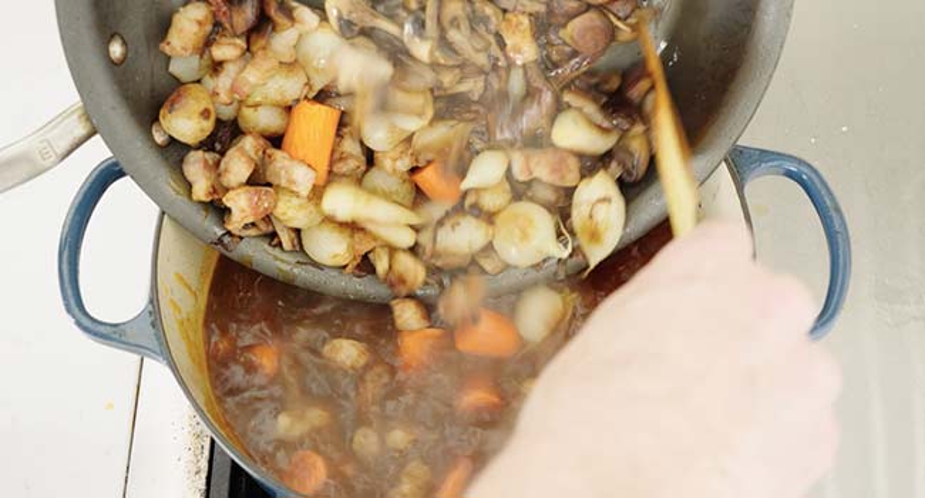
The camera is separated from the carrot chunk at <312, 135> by 69.3cm.
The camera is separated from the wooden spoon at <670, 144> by 66.1cm.
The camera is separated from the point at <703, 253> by 51.1cm.
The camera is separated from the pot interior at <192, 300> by 71.7cm.
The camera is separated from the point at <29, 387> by 73.4cm.
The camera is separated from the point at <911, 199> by 80.9cm.
